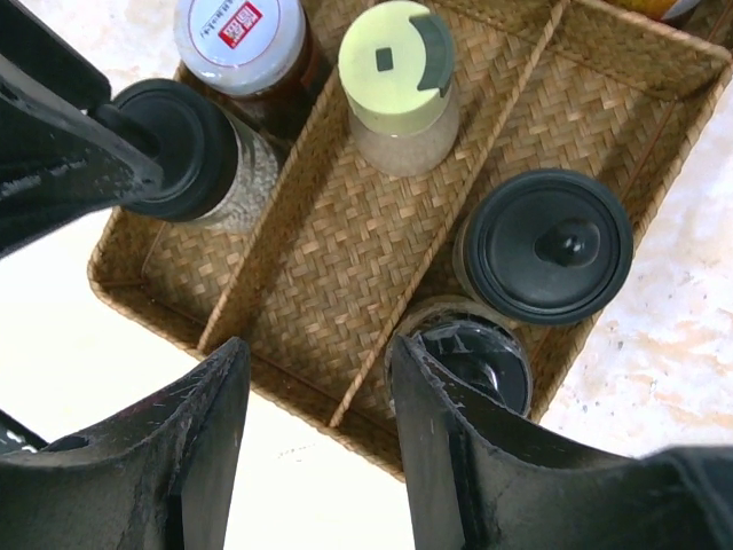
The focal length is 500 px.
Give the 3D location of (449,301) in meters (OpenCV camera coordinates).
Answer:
(0.040, 0.013, 0.246)

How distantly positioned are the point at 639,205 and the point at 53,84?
268mm

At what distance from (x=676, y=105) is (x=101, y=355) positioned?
0.397 metres

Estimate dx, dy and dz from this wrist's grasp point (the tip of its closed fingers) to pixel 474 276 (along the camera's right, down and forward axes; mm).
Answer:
(57, -21, 52)

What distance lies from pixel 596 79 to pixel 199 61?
22.4 cm

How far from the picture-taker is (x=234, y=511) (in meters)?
0.331

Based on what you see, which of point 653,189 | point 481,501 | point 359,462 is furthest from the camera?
point 359,462

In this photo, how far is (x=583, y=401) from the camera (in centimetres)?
30.3

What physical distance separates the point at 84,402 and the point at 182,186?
8.78 inches

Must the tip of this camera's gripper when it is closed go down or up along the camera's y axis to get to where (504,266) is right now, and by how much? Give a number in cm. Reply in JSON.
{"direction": "up", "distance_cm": 2.5}

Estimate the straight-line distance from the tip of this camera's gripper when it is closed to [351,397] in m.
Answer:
0.115

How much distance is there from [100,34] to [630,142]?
355mm

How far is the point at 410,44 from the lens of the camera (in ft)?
0.665

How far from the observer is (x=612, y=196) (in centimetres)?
19.2

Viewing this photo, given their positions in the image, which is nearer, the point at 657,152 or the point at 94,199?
the point at 94,199

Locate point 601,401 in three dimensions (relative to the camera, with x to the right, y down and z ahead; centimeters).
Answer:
(13.9, 7.5, 30.2)

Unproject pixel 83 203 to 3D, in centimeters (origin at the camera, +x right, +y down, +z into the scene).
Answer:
(-9.3, -2.3, 15.6)

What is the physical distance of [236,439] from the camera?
124 millimetres

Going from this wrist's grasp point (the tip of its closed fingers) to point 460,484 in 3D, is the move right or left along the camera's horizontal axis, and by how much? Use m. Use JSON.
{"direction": "right", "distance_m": 0.028}

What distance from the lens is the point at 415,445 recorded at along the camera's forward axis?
0.111 metres

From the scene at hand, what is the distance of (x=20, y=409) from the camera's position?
0.349m

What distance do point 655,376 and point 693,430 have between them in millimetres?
37

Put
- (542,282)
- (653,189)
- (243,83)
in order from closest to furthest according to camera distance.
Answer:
1. (542,282)
2. (243,83)
3. (653,189)

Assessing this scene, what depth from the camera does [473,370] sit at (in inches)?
7.73

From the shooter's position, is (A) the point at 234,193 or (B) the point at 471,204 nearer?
(A) the point at 234,193

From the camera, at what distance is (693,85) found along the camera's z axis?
0.264m

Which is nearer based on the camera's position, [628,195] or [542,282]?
[542,282]
